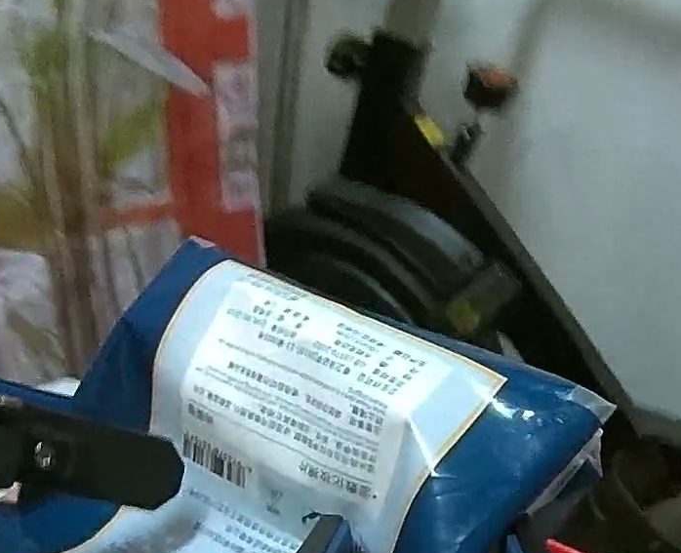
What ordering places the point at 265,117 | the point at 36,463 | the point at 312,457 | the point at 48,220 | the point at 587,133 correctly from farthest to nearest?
1. the point at 265,117
2. the point at 587,133
3. the point at 48,220
4. the point at 312,457
5. the point at 36,463

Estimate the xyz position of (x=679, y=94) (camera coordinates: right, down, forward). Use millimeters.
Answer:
(413, -237, 817)

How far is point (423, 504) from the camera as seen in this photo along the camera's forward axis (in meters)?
0.138

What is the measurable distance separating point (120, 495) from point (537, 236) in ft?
3.028

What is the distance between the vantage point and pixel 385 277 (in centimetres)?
81.2

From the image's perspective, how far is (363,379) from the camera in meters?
0.158

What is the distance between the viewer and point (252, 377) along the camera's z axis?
0.561ft

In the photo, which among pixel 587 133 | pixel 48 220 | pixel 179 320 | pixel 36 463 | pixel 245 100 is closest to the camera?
pixel 36 463

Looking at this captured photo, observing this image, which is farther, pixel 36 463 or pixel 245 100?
pixel 245 100

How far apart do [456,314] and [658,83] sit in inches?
15.95

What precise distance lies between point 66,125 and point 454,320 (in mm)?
429

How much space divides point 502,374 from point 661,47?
816mm

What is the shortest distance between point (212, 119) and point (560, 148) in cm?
50.0

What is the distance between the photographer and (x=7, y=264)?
54.5 cm

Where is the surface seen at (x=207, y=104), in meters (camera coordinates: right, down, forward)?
(-0.126, -0.162, 0.664)

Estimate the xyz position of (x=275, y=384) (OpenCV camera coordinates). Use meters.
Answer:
(-0.015, 0.025, 0.167)

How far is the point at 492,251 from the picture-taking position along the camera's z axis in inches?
29.40

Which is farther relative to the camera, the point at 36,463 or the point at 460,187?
the point at 460,187

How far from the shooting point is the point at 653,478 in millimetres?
620

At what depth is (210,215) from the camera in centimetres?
70.1

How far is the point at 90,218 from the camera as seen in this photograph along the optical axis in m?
0.596

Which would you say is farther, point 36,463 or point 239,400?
point 239,400

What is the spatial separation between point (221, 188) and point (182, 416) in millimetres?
545
